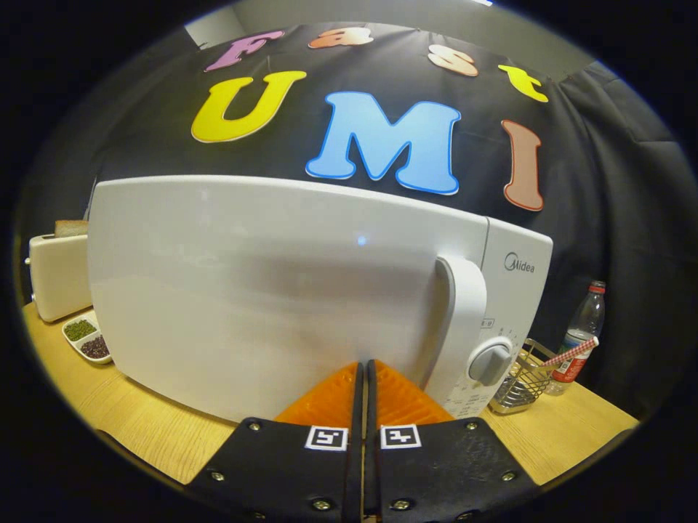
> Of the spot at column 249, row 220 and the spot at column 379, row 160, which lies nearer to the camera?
Between the spot at column 249, row 220 and the spot at column 379, row 160, the one that comes first in depth is the spot at column 249, row 220.
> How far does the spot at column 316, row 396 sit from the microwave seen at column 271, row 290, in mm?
Measured point to point, the microwave seen at column 271, row 290 and the spot at column 316, row 396 are 63 millimeters apart.
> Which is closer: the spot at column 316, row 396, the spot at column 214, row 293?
The spot at column 316, row 396 and the spot at column 214, row 293 differ in depth, and the closer of them is the spot at column 316, row 396.
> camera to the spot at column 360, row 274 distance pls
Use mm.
In this image, the depth of the spot at column 360, row 274 is roughly 116 millimeters.
